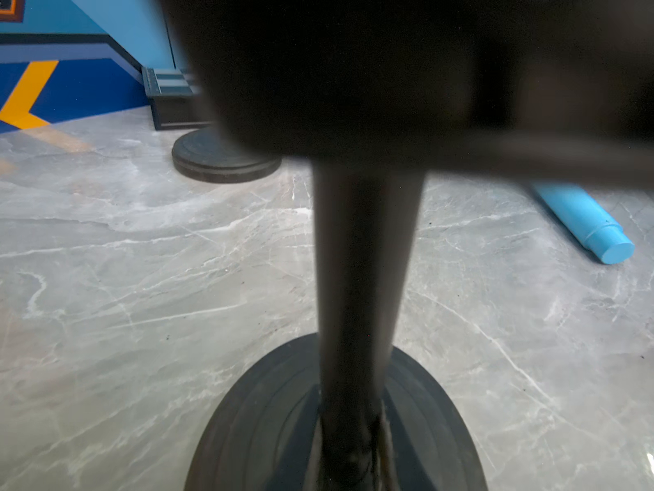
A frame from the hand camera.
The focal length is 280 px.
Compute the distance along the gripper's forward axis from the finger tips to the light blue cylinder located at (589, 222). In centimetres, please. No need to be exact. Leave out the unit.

18

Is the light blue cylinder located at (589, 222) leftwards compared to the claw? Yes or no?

no

